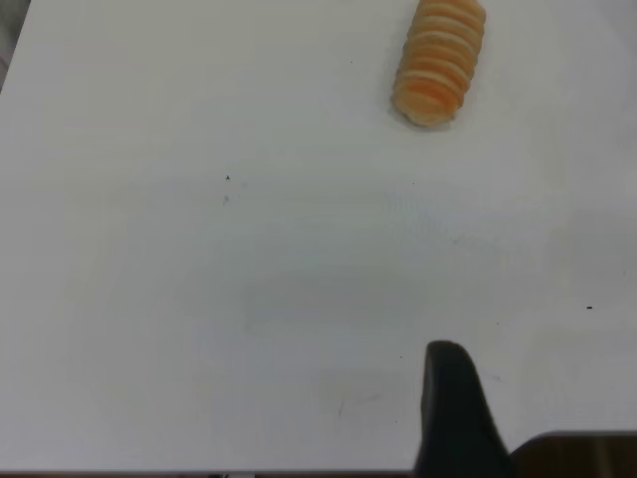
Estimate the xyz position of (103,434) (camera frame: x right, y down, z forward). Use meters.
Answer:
(-0.151, 0.128, 0.419)

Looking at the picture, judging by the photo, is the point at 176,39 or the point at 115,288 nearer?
the point at 115,288

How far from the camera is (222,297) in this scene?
463mm

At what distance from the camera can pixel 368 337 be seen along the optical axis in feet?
1.463

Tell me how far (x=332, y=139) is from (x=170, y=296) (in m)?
0.191

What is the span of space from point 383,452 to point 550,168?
10.67 inches

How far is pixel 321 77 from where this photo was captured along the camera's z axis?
0.561 m

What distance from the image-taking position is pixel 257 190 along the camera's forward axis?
0.506 metres

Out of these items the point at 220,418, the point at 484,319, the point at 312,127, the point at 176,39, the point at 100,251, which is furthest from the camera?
the point at 176,39

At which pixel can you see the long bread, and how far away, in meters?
(440, 63), 0.508 meters

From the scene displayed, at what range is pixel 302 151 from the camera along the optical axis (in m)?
0.523

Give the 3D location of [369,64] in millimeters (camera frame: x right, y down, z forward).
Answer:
(41, -169, 567)

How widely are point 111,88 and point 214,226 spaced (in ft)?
0.584

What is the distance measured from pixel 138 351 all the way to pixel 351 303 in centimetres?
15.9

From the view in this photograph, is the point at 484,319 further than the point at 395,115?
No

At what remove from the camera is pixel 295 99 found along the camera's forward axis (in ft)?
1.805

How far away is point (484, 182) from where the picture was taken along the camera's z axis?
506mm

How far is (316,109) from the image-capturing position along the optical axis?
0.544 metres
